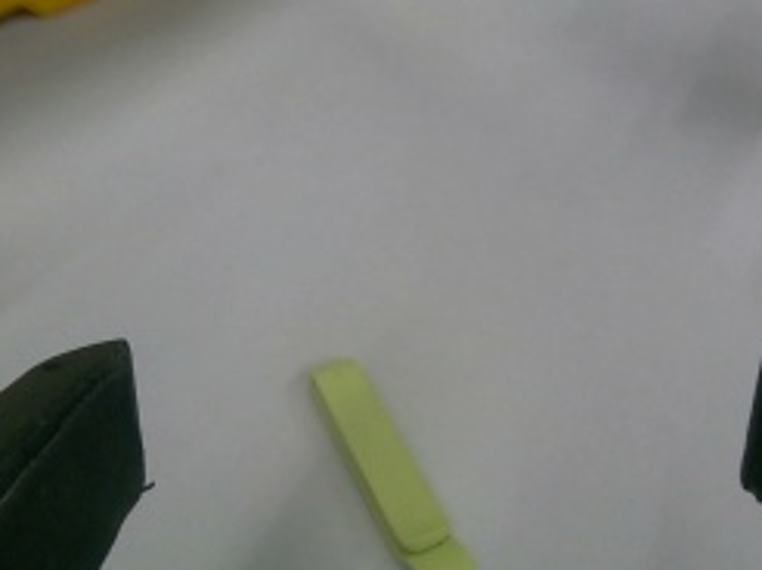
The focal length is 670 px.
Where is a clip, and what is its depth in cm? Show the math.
Position in the image: (388, 469)
Opposite edges: (363, 492), (417, 462)
Size in pixels = √((417 - 363)² + (492 - 462)²) = 62 px
True size ≈ 1.5 cm
Depth = focal length · true size / size in pixels = 670 · 1.5 / 62 = 16.2 cm
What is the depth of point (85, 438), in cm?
7.8
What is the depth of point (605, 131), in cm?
28.2
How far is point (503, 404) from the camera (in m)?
0.19
